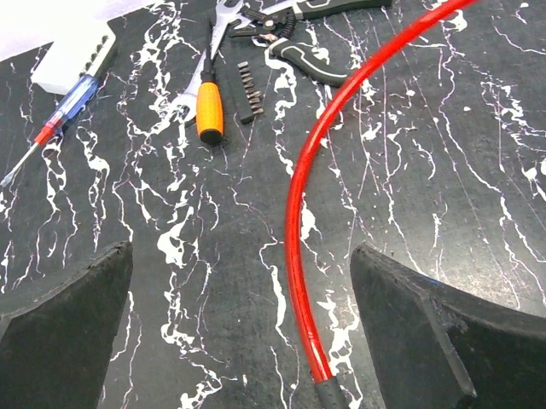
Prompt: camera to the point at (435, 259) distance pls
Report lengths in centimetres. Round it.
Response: 29

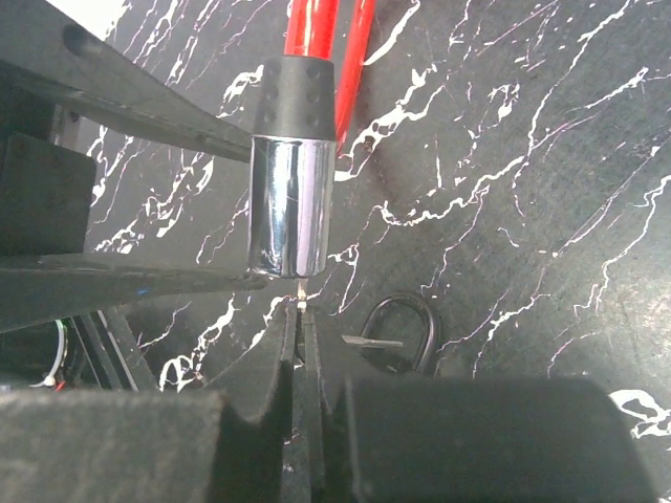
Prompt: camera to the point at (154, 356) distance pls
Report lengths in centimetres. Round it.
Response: 34

